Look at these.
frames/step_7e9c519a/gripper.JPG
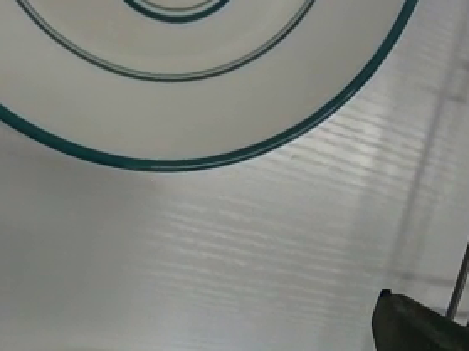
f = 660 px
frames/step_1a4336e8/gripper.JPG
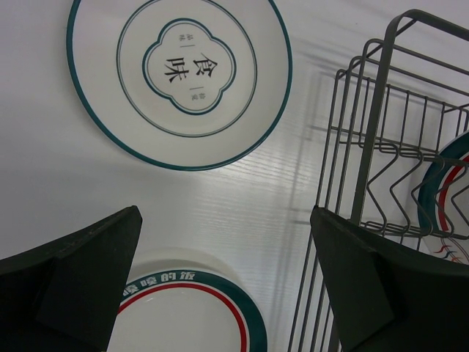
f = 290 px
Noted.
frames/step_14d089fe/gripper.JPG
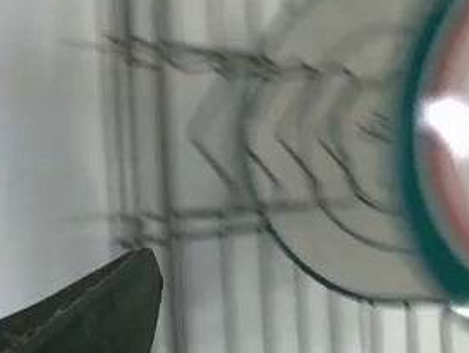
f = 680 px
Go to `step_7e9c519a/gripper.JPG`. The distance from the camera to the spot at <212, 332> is 0.273 m.
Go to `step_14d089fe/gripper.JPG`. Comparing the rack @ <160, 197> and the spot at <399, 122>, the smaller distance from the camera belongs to the spot at <399, 122>.
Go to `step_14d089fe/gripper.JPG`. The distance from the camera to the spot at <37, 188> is 0.366 m.
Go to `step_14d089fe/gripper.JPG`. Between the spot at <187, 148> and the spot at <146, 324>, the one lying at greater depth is the spot at <187, 148>.
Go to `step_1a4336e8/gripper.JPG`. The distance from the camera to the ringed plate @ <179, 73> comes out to 0.270 m.
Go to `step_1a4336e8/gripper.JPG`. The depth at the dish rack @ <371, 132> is 0.219 m.
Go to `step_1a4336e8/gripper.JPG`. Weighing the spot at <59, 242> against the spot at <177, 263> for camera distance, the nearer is the spot at <59, 242>.
